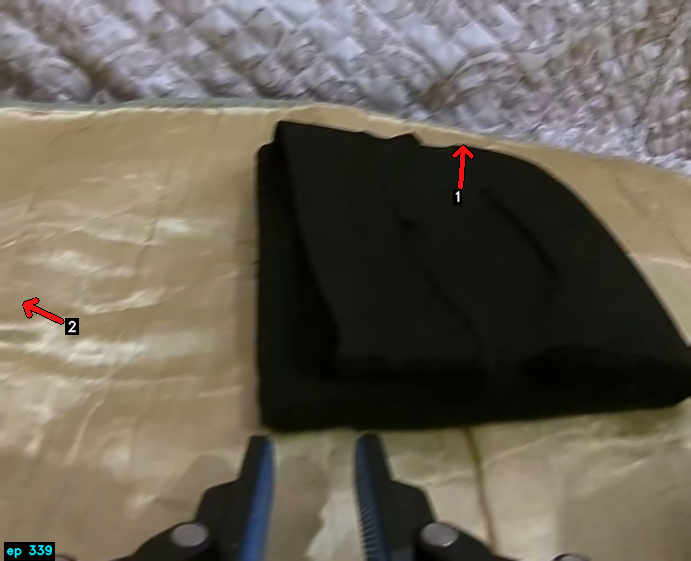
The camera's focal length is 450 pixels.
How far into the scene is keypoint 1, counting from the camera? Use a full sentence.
The distance from the camera to keypoint 1 comes out to 280 mm.
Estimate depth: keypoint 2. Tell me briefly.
Looking through the camera, keypoint 2 is about 174 mm away.
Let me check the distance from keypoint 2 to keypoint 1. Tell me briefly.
As the crow flies, keypoint 2 to keypoint 1 is 268 mm.
